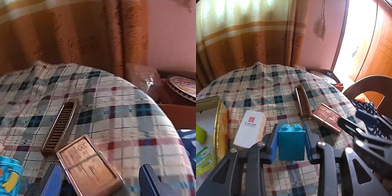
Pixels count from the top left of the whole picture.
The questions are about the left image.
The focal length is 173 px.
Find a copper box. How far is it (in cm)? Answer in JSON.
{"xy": [90, 172], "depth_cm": 15.6}
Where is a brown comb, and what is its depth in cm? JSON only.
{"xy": [59, 128], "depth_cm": 21.5}
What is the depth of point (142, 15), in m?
0.485
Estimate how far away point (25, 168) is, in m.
0.193
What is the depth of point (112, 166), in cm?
17.1
